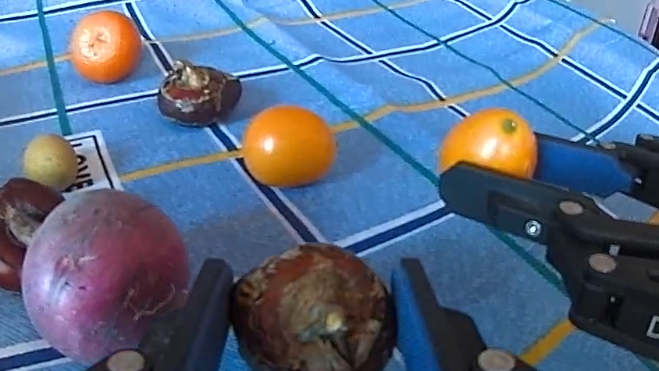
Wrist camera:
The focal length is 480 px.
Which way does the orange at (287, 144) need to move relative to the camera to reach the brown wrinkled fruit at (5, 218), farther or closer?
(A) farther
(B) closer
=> (B)
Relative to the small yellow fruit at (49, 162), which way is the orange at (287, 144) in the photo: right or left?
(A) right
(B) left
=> (A)
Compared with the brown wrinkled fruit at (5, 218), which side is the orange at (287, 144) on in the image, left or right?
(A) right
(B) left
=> (A)
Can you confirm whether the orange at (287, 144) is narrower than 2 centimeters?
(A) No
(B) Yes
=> (A)
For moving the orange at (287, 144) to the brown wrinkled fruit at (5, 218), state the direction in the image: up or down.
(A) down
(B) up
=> (A)
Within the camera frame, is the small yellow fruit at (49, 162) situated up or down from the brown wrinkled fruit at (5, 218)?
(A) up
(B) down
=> (A)
